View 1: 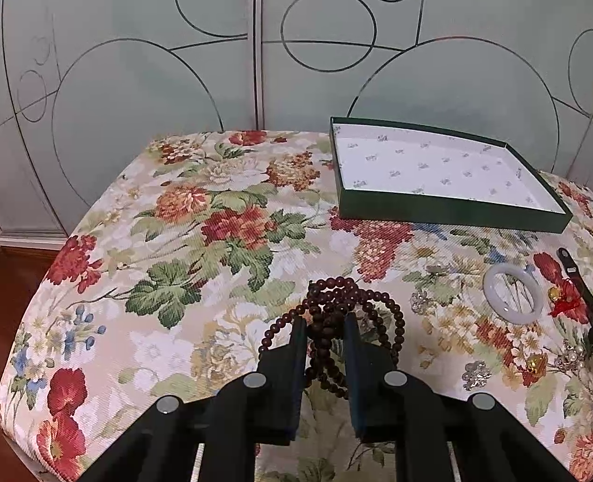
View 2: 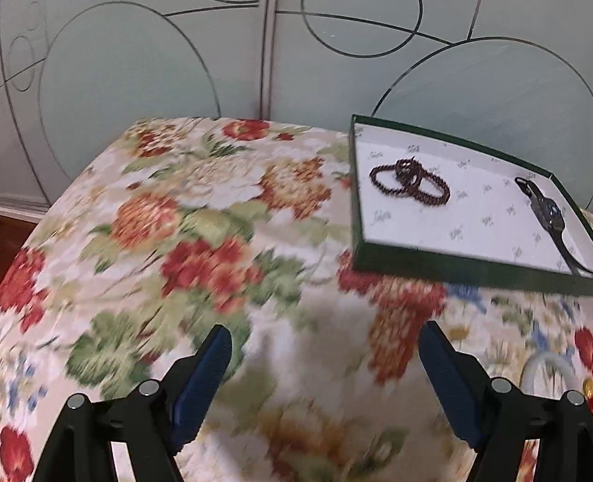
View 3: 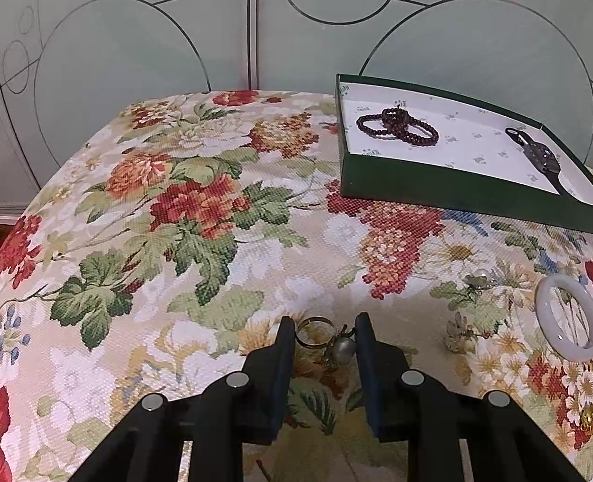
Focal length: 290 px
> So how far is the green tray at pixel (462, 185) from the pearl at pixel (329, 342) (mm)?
139 millimetres
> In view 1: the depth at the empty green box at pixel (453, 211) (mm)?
262 millimetres
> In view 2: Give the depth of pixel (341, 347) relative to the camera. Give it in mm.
161 millimetres
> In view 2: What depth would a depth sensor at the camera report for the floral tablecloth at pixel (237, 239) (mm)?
214 millimetres
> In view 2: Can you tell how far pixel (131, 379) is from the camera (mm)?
137 millimetres
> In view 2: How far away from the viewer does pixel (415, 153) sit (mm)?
325 millimetres
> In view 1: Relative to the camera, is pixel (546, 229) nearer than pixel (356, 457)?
No
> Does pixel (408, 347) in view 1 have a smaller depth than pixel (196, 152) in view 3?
Yes
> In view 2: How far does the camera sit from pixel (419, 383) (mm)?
145 millimetres
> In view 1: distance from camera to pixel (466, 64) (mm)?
353 millimetres
